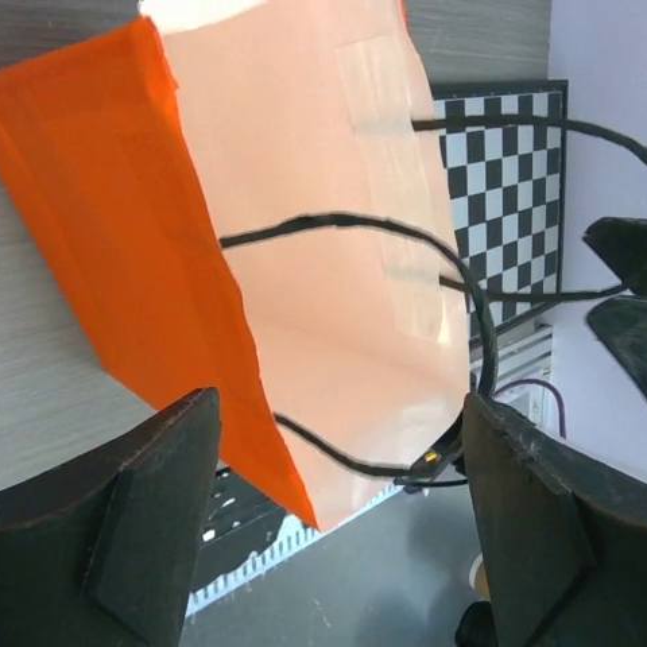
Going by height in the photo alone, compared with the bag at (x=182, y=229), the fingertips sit lower.
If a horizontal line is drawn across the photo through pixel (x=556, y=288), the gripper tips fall below it.
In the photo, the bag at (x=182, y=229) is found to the left of the gripper.
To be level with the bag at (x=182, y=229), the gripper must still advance 0.078 meters.
